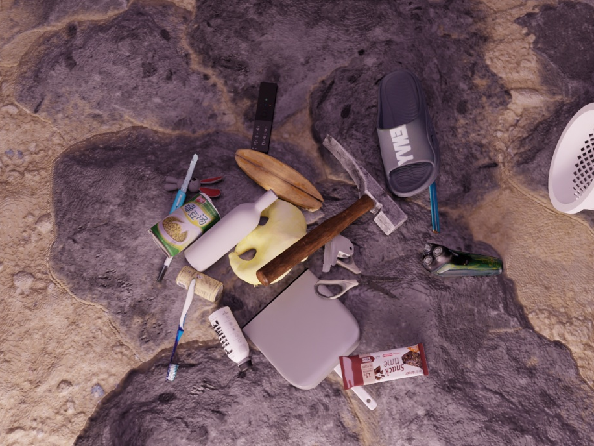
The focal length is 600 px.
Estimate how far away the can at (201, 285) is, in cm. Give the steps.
Opposite edges: (178, 273), (220, 294)
Real size across the line of sight ~ 8.7 cm
Size in pixels = sqrt((220 - 178)**2 + (294 - 273)**2) = 47 px
Distance = focal length * real size / size in pixels = 600 * 8.7 / 47 = 111.1 cm
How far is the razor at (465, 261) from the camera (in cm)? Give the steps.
Opposite edges: (422, 255), (501, 273)
Real size across the line of sight ~ 14.4 cm
Size in pixels = sqrt((501 - 422)**2 + (273 - 255)**2) = 81 px
Distance = focal length * real size / size in pixels = 600 * 14.4 / 81 = 106.7 cm
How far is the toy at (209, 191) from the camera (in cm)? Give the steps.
Opposite edges: (164, 180), (223, 180)
Real size across the line of sight ~ 11.3 cm
Size in pixels = 223 - 164 = 59 px
Distance = focal length * real size / size in pixels = 600 * 11.3 / 59 = 114.9 cm
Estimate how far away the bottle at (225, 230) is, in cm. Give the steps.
Opposite edges: (190, 265), (273, 191)
Real size across the line of sight ~ 20.1 cm
Size in pixels = sqrt((273 - 190)**2 + (265 - 191)**2) = 111 px
Distance = focal length * real size / size in pixels = 600 * 20.1 / 111 = 108.6 cm
